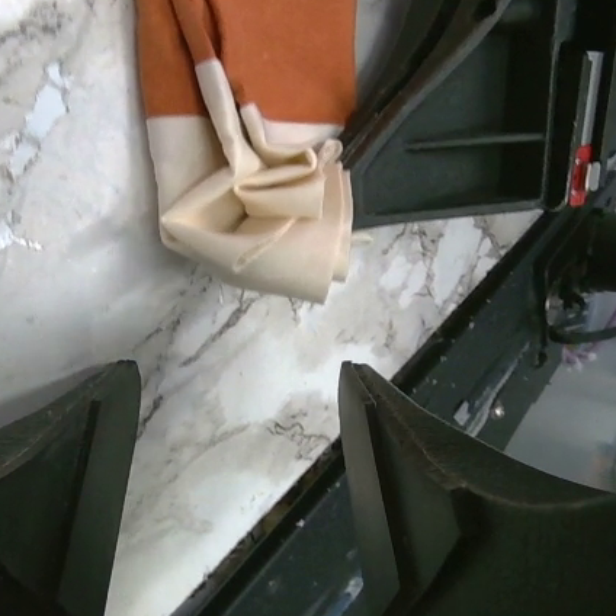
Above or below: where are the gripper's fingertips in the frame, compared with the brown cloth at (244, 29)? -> Below.
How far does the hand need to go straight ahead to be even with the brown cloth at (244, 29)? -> 76 mm.
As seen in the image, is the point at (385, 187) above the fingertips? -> Yes.
